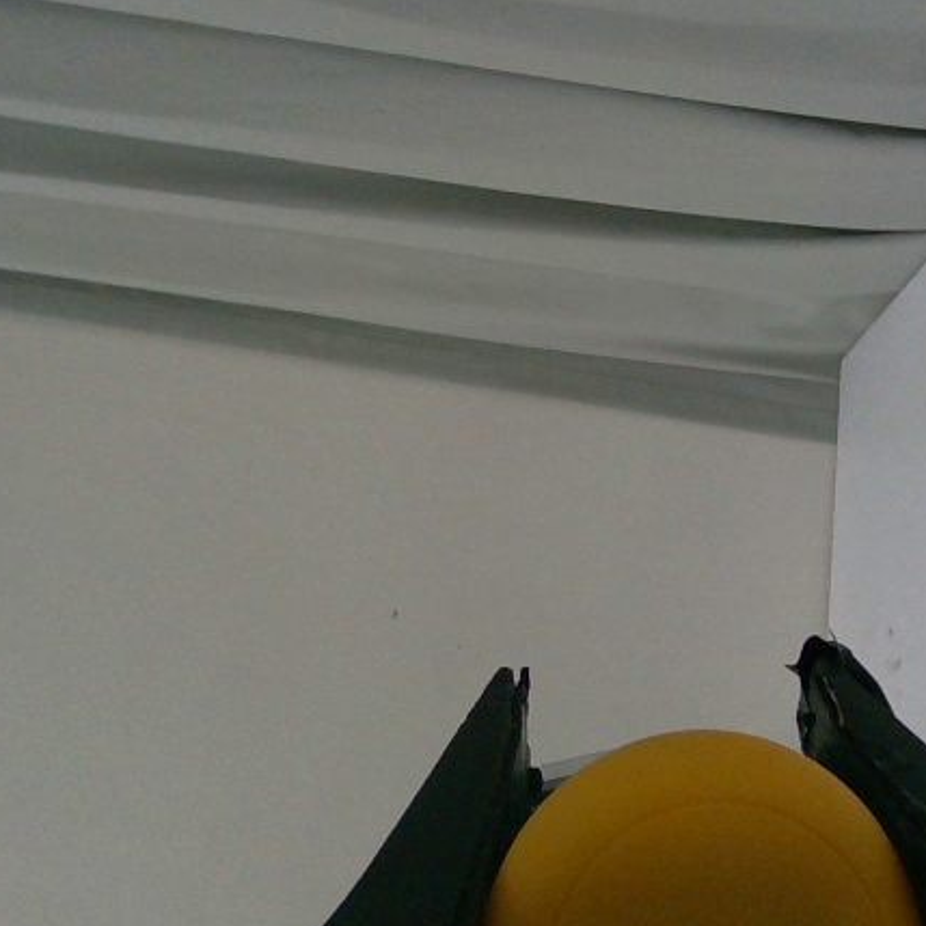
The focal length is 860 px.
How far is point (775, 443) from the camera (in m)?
0.882
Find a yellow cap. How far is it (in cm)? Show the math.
Location: (706, 864)
Edge pixels: (506, 863), (899, 863)
Apparent span = 899 − 506 = 393 px
Actual span ≈ 3.3 cm
Distance = focal length × actual span ÷ apparent span = 860 × 3.3 ÷ 393 = 7.2 cm
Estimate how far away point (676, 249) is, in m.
0.677
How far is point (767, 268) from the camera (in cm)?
70.1
